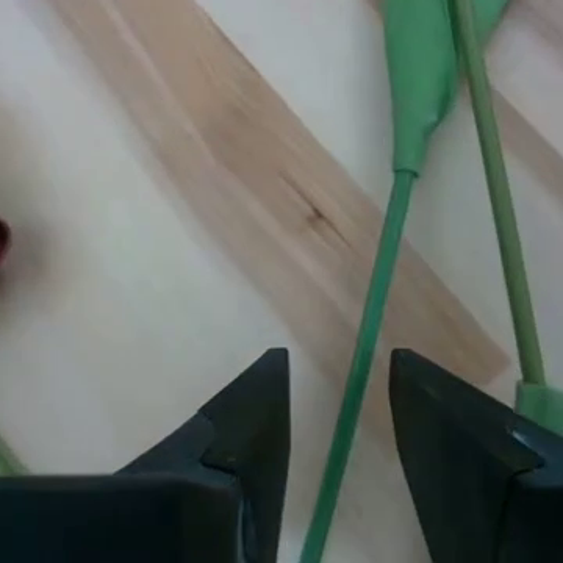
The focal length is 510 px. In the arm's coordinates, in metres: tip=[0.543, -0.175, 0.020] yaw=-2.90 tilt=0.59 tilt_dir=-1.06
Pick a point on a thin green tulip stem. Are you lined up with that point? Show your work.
Thin green tulip stem: at (354, 376)
Going straight down, the gripper lands at: (345, 377)
Error right in the picture ≈ 0.002 m
Error up in the picture ≈ 0.000 m
Picture right, in the arm's axes = (cos(yaw), sin(yaw)) = (cos(-2.90), sin(-2.90)) = (-0.971, -0.239)
Picture up, in the arm's axes = (-sin(yaw), cos(yaw)) = (0.239, -0.971)
Move = error right × picture right + error up × picture up = 0.002 × (-0.971, -0.239) + 0.000 × (0.239, -0.971) = (-0.002, 0.000) m
New position = tip + move = (0.543, -0.175) + (-0.002, 0.000) = (0.541, -0.175) m
Distance to move = √((-0.002)² + 0.000²) = 0.002 m
Lined up (within 0.02 m)? 0.002 < 0.02, so yes
